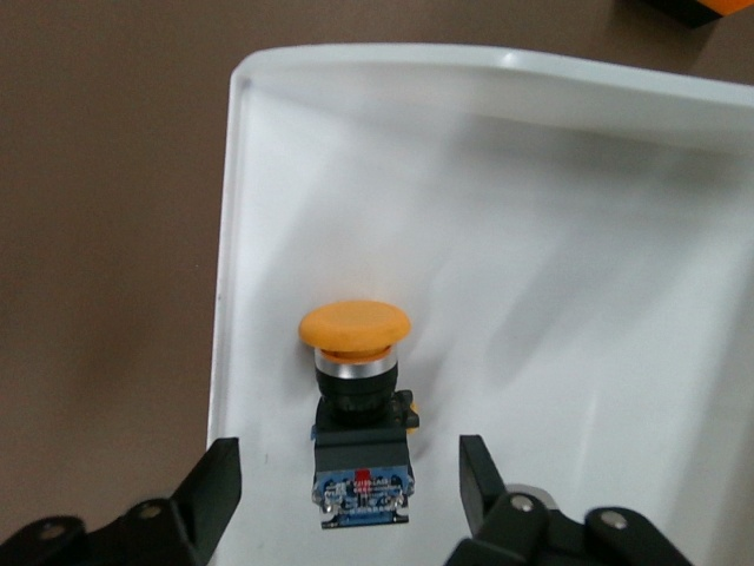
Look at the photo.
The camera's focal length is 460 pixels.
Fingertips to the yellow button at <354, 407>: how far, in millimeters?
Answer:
22 mm
